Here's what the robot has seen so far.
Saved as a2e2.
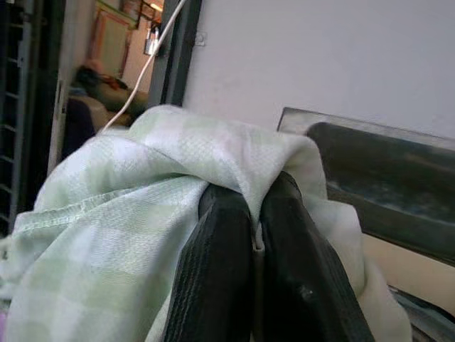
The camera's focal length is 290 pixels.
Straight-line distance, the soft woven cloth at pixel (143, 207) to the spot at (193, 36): 0.71 m.
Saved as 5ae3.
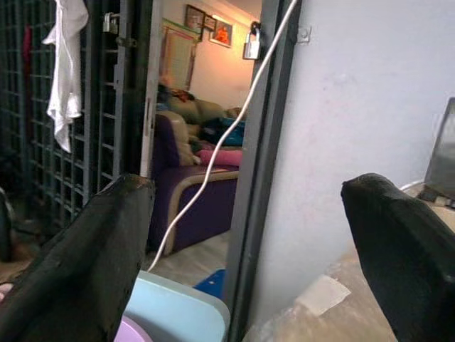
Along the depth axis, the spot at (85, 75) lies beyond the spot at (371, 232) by 1.08 m.
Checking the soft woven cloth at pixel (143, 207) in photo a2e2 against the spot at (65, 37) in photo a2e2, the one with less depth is the soft woven cloth at pixel (143, 207) in photo a2e2.
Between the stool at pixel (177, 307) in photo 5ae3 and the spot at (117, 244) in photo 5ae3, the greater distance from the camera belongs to the stool at pixel (177, 307) in photo 5ae3.
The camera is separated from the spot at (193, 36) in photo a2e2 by 0.72 m.
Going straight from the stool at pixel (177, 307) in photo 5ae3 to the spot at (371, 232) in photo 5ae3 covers 0.45 m.
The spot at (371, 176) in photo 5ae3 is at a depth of 0.10 m.
